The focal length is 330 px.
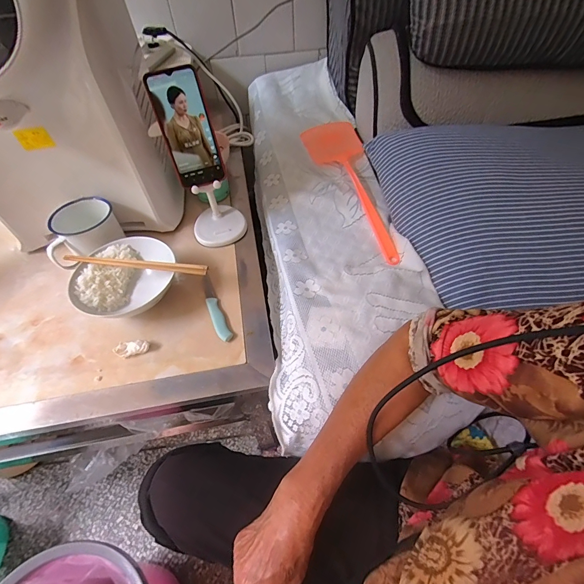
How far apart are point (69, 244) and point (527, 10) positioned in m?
0.836

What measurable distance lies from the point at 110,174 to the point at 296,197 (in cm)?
33.0

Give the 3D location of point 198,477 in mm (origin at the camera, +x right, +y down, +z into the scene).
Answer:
(-113, 223, 394)

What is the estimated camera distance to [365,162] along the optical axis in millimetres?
718

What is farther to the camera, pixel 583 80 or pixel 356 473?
pixel 583 80

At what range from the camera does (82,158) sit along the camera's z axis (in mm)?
507

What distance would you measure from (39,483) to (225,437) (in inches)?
19.10

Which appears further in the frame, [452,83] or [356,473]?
[452,83]

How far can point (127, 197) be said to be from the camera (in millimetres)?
568

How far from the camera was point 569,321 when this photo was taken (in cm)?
22.2

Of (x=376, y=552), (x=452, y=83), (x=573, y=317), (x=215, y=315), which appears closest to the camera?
(x=573, y=317)

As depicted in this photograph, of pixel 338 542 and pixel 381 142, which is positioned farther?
pixel 381 142

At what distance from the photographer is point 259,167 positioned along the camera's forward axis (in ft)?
2.508

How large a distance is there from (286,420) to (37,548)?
0.822m

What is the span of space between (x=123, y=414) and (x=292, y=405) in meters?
0.224

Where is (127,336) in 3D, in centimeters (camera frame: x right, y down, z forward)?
(-24.8, 6.7, 49.4)

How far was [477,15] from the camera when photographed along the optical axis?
527mm

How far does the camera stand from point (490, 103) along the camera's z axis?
0.651 metres

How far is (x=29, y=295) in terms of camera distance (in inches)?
21.91

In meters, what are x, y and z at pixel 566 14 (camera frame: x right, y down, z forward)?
(0.457, -0.461, 0.546)

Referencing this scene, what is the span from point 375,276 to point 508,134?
474 mm

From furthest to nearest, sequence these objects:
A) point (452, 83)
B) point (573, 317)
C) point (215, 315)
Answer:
point (452, 83) > point (215, 315) > point (573, 317)

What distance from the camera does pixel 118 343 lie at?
1.592 ft
